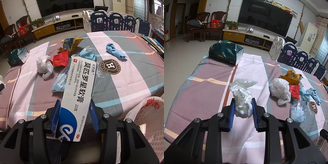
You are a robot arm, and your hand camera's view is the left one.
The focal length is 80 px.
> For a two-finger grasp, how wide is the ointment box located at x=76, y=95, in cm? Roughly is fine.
Looks like 4 cm.
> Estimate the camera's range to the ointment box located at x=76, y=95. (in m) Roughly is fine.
About 0.11 m.
